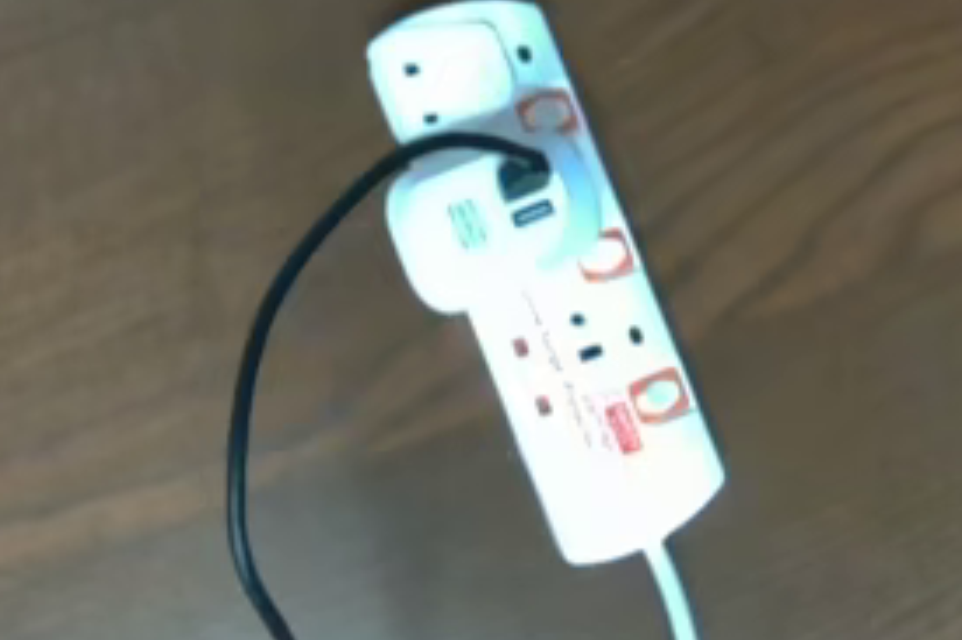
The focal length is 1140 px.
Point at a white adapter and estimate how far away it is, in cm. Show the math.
Position in the image: (519, 253)
Opposite edges: (421, 12), (639, 550)
Apparent size = √((639 − 421)² + (550 − 12)²) = 580 px
Actual size ≈ 20.8 cm
Depth = focal length × actual size / apparent size = 1140 × 20.8 / 580 = 40.9 cm
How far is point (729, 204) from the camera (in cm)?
43.2
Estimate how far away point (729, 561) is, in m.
0.430
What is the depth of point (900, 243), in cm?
42.9
